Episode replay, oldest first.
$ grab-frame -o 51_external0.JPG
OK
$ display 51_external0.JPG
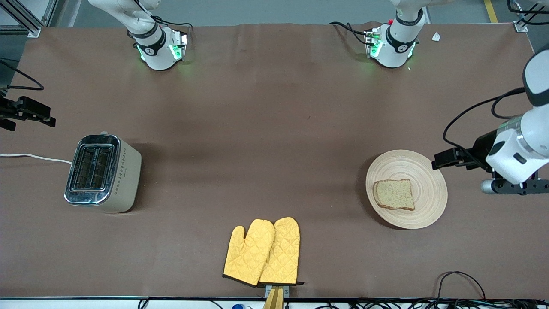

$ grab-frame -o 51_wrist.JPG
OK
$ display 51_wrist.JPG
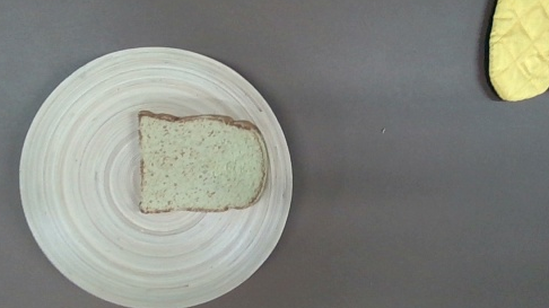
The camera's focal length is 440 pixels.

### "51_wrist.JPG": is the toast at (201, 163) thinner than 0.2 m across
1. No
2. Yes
2.

